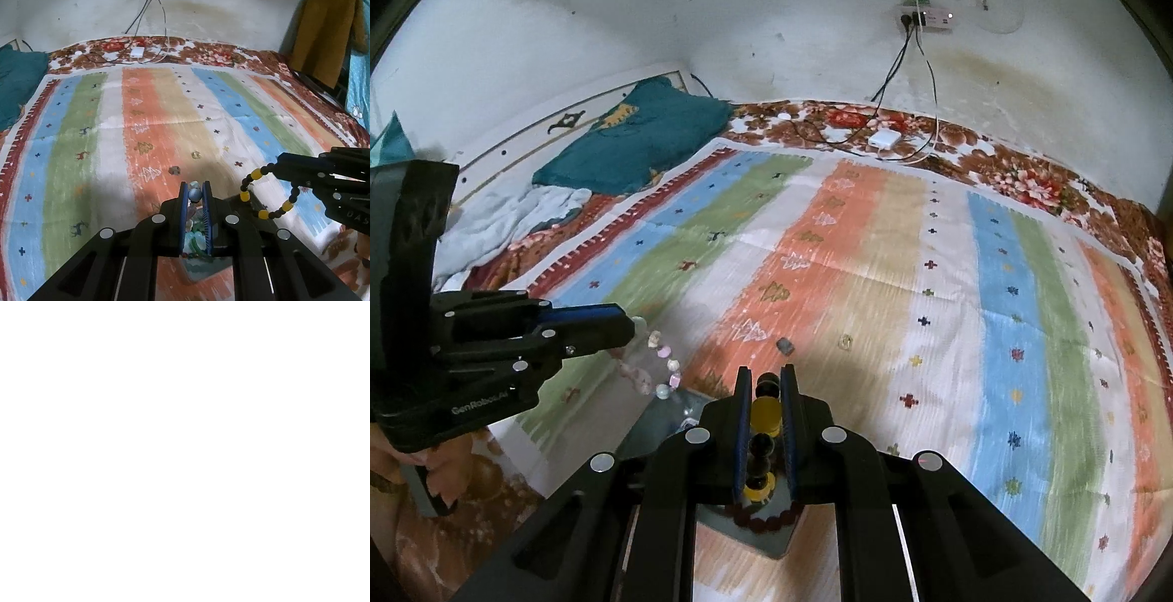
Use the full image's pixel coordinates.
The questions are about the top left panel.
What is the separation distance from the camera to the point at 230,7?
2.617ft

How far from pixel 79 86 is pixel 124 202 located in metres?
0.50

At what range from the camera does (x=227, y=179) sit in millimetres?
328

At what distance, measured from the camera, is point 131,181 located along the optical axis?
0.963ft

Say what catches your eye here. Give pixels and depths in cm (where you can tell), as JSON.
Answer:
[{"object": "striped mat", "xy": [115, 141], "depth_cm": 35.7}, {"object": "black-and-yellow bead bracelet", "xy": [262, 192]}, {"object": "pale bead bracelet", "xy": [194, 195]}]

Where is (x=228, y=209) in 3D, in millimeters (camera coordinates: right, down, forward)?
(24, 33, 88)

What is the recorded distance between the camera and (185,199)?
10.3 cm

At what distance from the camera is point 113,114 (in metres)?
0.42

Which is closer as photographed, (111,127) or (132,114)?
(111,127)

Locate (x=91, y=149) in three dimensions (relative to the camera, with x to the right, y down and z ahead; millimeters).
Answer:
(-204, -2, 329)

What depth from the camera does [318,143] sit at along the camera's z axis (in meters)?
0.49

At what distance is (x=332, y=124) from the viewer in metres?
0.62

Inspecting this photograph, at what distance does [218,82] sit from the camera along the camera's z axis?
2.203 feet

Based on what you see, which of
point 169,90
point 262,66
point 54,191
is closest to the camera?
point 54,191

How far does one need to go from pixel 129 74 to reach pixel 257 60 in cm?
88.1

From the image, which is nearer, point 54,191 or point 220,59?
point 54,191

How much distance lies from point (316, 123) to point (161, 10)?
1061 mm

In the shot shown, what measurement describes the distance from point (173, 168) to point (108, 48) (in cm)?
84.8
